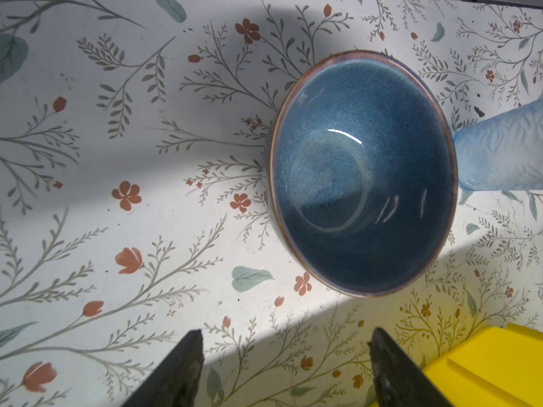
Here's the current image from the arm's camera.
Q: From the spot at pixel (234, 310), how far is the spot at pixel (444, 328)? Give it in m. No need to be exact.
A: roughly 0.22m
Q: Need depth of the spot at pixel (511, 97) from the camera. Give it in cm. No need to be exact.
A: roughly 29cm
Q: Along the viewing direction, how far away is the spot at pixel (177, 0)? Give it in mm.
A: roughly 178mm
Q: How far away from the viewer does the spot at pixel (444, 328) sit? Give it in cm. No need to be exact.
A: roughly 25cm
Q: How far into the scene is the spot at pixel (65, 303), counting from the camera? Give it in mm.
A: roughly 154mm
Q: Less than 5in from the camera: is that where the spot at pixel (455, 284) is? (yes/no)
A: no
